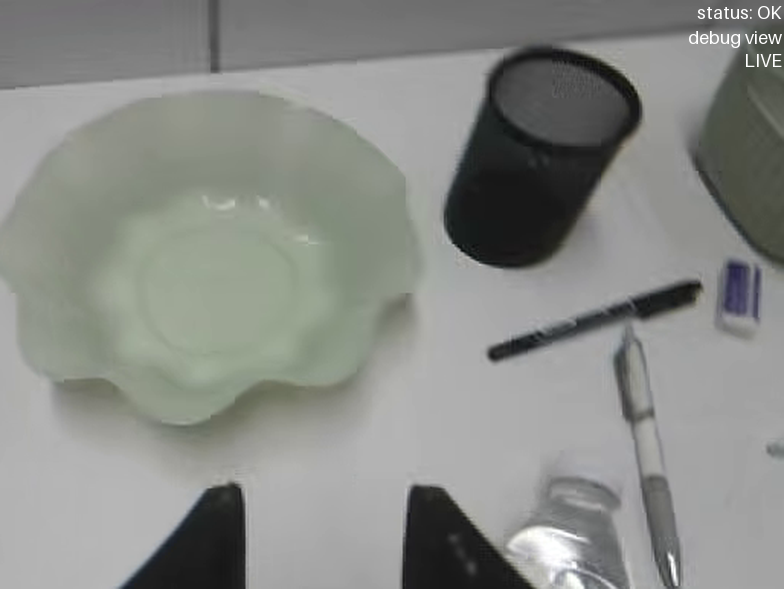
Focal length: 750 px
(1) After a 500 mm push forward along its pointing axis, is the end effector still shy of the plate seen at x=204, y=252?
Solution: no
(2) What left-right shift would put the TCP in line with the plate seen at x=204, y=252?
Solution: 67 mm to the left
